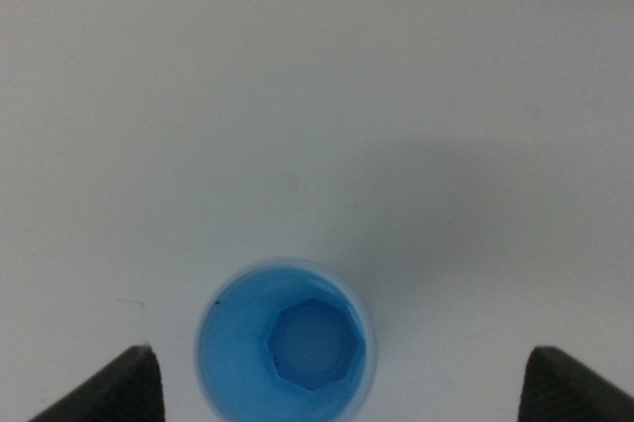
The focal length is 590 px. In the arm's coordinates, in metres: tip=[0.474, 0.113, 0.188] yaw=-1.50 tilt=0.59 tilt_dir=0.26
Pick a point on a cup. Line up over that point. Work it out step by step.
Cup: at (286, 353)
Going straight down, the gripper lands at: (365, 384)
Error right in the picture ≈ -0.040 m
Error up in the picture ≈ 0.015 m
Picture right, in the arm's axes = (cos(yaw), sin(yaw)) = (cos(-1.50), sin(-1.50)) = (0.071, -0.997)
Picture up, in the arm's axes = (-sin(yaw), cos(yaw)) = (0.997, 0.071)
Move = error right × picture right + error up × picture up = -0.040 × (0.071, -0.997) + 0.015 × (0.997, 0.071) = (0.012, 0.041) m
Goal = tip + move = (0.474, 0.113) + (0.012, 0.041) = (0.486, 0.154) m
Length of the move = √(0.012² + 0.041²) = 0.043 m
Lined up before moving (within 0.02 m)? 0.043 ≥ 0.02, so no
